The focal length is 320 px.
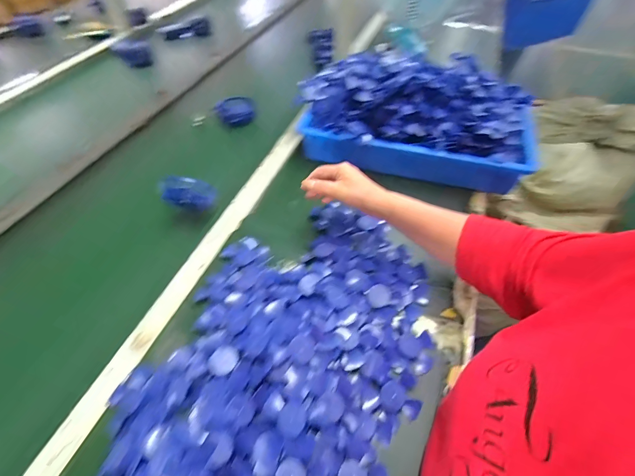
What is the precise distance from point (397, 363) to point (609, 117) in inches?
46.28

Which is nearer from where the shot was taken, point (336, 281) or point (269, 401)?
point (269, 401)

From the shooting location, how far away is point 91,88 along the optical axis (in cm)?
90.9

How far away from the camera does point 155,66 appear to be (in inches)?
39.05

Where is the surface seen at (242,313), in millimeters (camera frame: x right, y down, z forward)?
(-101, 101, 429)

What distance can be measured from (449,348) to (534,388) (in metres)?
0.20

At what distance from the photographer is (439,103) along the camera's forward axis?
569 millimetres

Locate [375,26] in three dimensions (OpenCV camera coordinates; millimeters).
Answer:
(176, -647, 985)

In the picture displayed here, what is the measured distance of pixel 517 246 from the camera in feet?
1.25

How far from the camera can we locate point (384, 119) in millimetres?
578

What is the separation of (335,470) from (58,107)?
1.07m

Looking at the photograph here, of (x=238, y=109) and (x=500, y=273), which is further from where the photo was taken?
(x=238, y=109)

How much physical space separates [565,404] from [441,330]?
23.1cm

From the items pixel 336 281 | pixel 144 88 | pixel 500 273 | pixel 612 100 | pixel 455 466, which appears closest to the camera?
pixel 455 466

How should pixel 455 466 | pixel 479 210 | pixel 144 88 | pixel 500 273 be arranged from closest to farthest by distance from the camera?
pixel 455 466
pixel 500 273
pixel 479 210
pixel 144 88

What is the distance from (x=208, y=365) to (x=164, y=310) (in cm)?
12.4

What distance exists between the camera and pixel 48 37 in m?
1.05

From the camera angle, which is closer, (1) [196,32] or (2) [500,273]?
(2) [500,273]

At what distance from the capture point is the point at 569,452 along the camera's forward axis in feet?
0.66

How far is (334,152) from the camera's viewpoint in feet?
2.08

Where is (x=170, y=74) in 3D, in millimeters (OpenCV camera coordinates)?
(-465, -518, 1020)

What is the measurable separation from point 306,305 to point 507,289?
252 mm

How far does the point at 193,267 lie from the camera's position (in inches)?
19.72
